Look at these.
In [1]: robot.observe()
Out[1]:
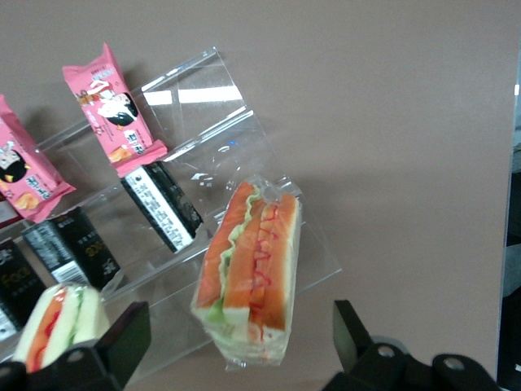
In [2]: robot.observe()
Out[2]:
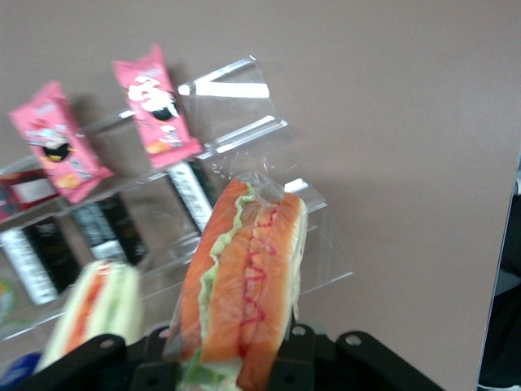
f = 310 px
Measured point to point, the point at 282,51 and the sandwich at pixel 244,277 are 348 millimeters apart.
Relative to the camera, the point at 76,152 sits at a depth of 340 millimeters.
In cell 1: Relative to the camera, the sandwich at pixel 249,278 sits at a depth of 163 millimeters.
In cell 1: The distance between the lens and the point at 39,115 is 366 millimeters.
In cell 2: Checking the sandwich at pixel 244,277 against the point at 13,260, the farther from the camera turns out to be the point at 13,260.
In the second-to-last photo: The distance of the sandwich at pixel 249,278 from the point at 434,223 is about 353 millimeters.
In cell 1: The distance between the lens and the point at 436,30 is 383 millimeters.
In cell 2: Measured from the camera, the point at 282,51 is 397 millimeters away.
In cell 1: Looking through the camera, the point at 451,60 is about 390 millimeters away.
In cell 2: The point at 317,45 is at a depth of 398 millimeters.
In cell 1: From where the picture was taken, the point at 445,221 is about 425 millimeters away.
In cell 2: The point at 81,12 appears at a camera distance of 376 millimeters.
